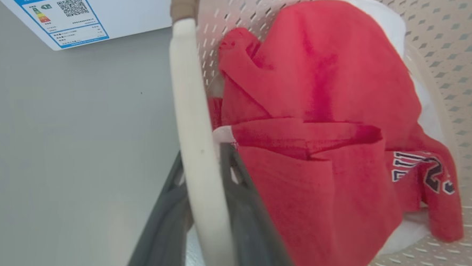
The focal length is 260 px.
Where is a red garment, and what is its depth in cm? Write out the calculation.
Location: (320, 109)
Edges: (273, 24), (384, 242)
Apparent size = √((384 - 273)² + (242 - 24)²) = 245 px
Actual size ≈ 16.5 cm
Distance = focal length × actual size / apparent size = 260 × 16.5 / 245 = 17.5 cm
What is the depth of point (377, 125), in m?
0.178
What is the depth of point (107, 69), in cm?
37.2
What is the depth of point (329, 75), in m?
0.177
